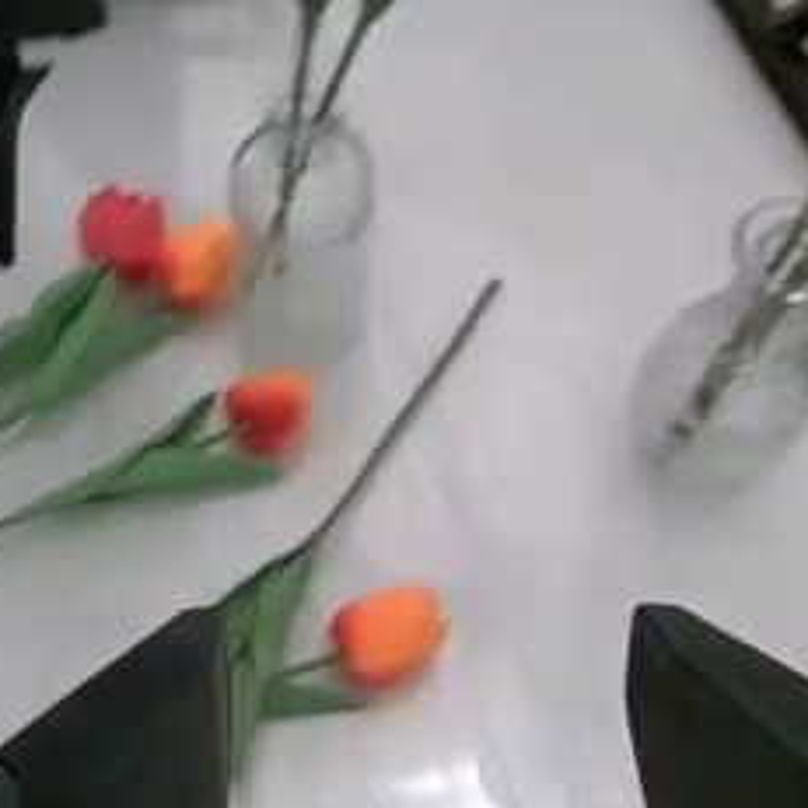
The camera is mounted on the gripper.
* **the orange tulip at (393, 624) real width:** 4.5 centimeters
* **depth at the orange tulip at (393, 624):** 44.3 centimeters
